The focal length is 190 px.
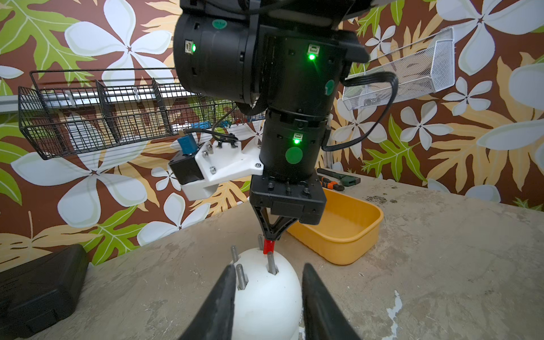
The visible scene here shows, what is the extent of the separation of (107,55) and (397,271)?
78.7 centimetres

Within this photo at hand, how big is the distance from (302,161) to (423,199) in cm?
56.5

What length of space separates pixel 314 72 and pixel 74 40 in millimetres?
616

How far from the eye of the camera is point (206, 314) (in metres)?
0.06

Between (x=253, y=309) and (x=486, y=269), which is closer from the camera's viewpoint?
(x=253, y=309)

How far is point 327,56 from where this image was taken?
0.13 metres

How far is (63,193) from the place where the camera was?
0.47 m

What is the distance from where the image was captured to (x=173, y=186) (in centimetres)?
61.0

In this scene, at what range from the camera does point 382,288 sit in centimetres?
31.8

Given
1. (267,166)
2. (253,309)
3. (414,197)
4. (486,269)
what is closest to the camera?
(267,166)

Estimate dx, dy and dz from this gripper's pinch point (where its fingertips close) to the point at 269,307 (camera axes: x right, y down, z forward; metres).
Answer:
(-0.001, 0.099, 0.122)

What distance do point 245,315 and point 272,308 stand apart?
31 millimetres

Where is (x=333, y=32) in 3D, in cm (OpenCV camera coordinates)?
(4.7, -9.3, 14.1)

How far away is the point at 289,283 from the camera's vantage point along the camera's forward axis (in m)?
0.24

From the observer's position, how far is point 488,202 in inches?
19.17

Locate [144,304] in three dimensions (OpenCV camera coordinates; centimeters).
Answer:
(-23.5, 24.1, 35.7)

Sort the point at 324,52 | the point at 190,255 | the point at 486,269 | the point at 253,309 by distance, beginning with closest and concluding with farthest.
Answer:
1. the point at 324,52
2. the point at 253,309
3. the point at 486,269
4. the point at 190,255

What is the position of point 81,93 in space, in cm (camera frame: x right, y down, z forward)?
(-44.7, -16.4, 45.1)

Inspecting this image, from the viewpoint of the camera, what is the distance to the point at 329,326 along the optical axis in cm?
6.0

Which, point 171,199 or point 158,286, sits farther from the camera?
point 171,199

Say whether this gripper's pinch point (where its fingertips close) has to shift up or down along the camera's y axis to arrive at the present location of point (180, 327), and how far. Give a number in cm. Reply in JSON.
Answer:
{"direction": "down", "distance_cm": 19.2}

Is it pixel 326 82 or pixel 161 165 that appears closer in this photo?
pixel 326 82

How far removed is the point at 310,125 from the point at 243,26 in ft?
0.27

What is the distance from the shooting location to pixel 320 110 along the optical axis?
14.7 centimetres

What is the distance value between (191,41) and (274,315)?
26.1 centimetres

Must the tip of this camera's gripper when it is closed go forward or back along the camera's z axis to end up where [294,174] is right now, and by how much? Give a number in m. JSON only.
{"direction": "forward", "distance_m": 0.075}

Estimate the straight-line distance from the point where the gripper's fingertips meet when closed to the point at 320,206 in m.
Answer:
0.08
